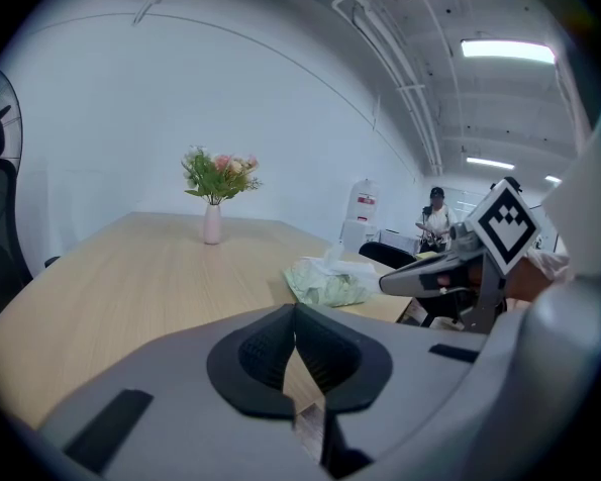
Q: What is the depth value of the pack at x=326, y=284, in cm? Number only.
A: 25
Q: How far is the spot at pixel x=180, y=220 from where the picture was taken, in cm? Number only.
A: 61
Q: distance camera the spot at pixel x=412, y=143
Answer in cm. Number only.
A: 260
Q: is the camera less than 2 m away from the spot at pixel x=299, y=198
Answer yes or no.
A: yes
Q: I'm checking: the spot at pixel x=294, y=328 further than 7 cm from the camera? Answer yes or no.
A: yes
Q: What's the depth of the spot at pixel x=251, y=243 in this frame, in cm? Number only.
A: 53
